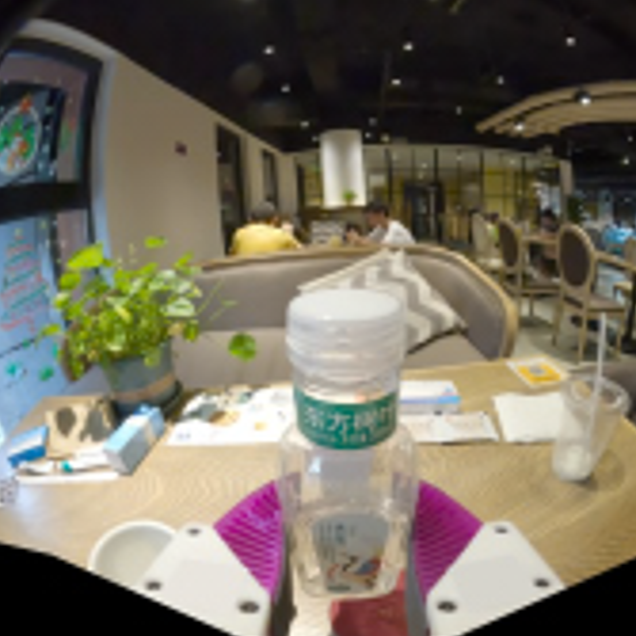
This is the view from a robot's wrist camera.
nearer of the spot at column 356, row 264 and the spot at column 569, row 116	the spot at column 356, row 264
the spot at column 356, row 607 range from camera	0.19 m
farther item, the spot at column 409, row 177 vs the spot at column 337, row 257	the spot at column 409, row 177
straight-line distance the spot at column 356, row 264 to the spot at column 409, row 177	5.15 m
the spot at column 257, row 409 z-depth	0.50 m
